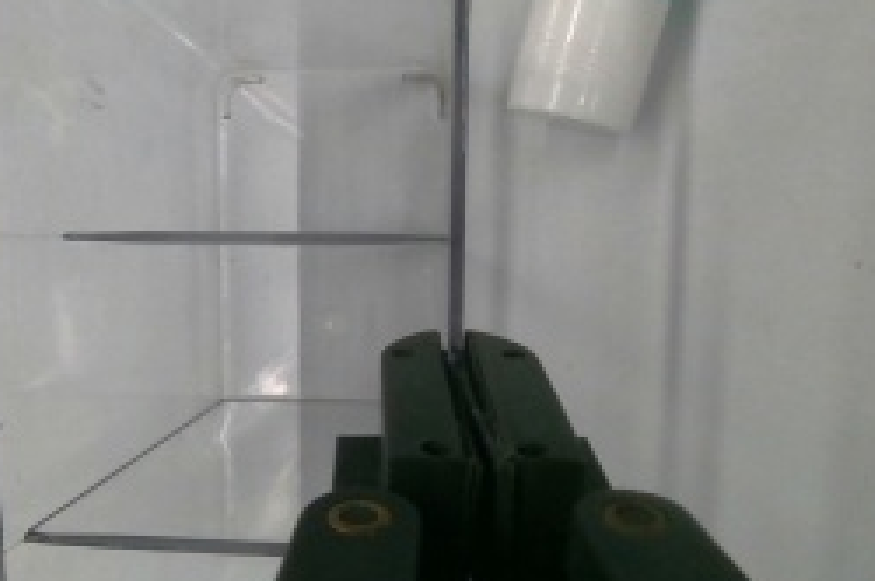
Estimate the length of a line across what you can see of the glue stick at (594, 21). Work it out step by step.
True span ~ 2.5 cm
Opposite edges: (530, 4), (659, 38)
Apparent span = sqrt((659 - 530)**2 + (38 - 4)**2) = 133 px
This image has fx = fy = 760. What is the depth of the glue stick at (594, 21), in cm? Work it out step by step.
Depth = focal length * true span / apparent span = 760 * 2.5 / 133 = 14.3 cm
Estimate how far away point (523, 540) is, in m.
0.080
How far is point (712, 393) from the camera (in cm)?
15.8
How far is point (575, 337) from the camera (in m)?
0.173
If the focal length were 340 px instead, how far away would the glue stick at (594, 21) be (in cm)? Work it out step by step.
Depth = focal length * true span / apparent span = 340 * 2.5 / 133 = 6.4 cm
